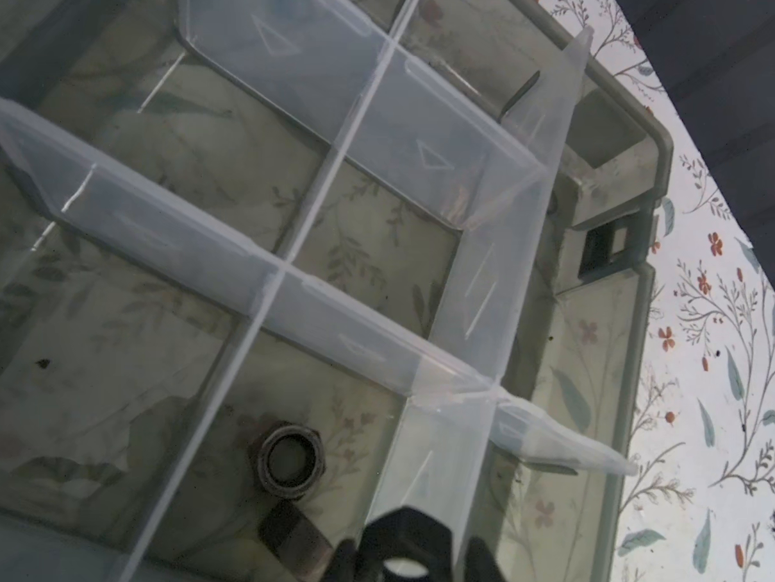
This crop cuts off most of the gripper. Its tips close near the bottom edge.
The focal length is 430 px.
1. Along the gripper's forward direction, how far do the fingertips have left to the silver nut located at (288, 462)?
The fingertips would come level with the silver nut located at (288, 462) after a forward move of 0.046 m.
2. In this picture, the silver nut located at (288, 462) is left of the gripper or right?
To grasp the silver nut located at (288, 462), the jaws have to slide left.
